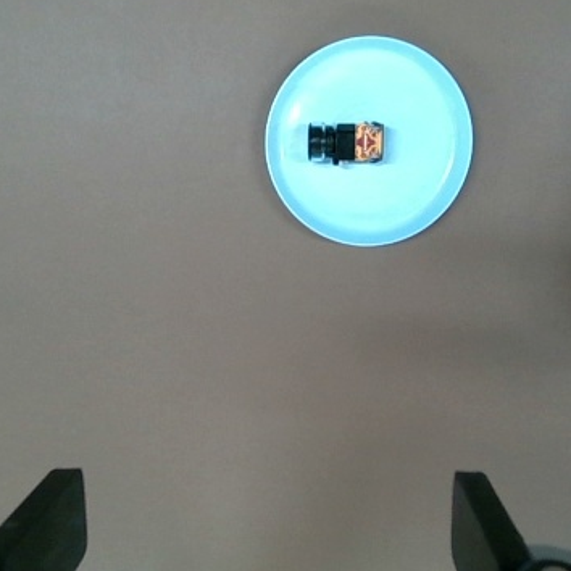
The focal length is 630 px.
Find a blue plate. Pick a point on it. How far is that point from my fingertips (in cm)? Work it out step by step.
Where the fingertips would meet: pixel (269, 506), depth ≈ 16.4 cm
Blue plate: pixel (362, 78), depth ≈ 56.1 cm
Forward = object depth − fingertip depth = 56.1 − 16.4 = 39.7 cm
Right of the fingertips ≈ 5.9 cm
Down from the fingertips ≈ -23.4 cm
Total distance = √(forward² + right² + down²) = √(39.7² + 5.9² + (-23.4)²) = 46.5 cm
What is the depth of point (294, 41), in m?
0.565
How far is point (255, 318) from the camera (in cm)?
61.6
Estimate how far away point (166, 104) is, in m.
0.580
